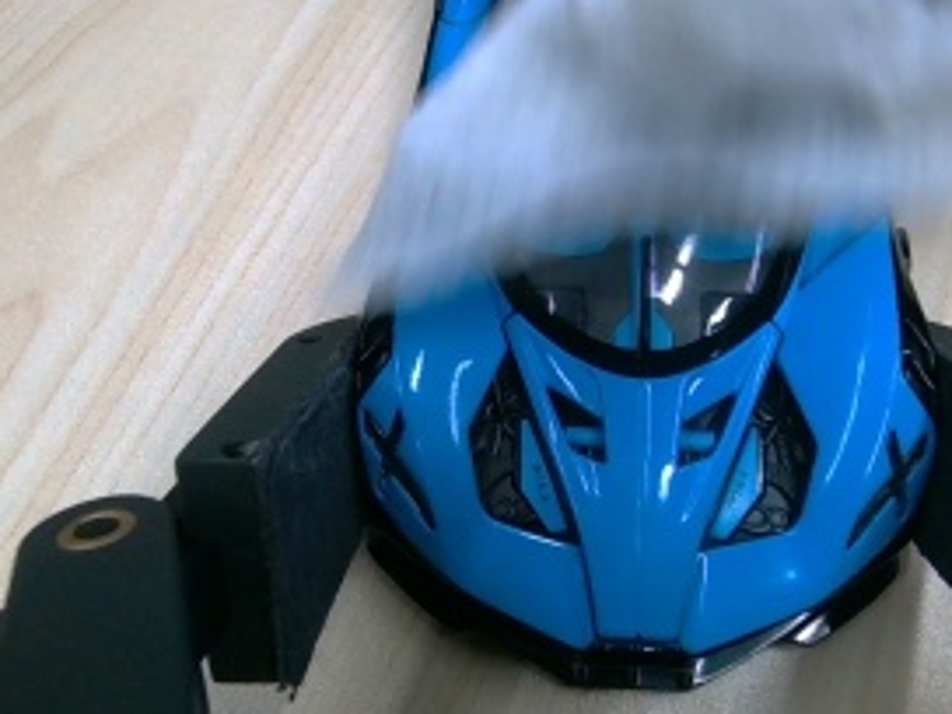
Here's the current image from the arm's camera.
Input: Range to the white wipe? Use millimeters. Number only.
Output: 76
Input: Measure the width of the blue toy car from the image. Use millimeters. Number only.
Output: 58
